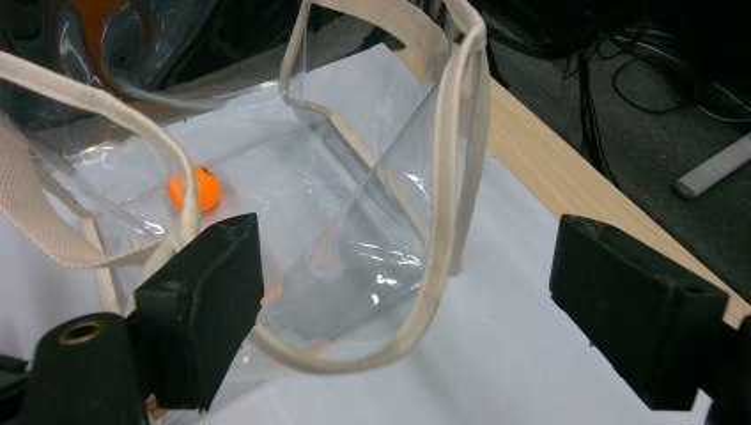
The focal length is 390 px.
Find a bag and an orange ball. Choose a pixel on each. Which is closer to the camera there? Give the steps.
Bag: at (340, 146), depth: about 38.3 cm
Orange ball: at (209, 186), depth: about 32.5 cm
Depths: 32.5 < 38.3
Answer: orange ball
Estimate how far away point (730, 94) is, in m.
1.346
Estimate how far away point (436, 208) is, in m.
0.145
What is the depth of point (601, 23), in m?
1.422
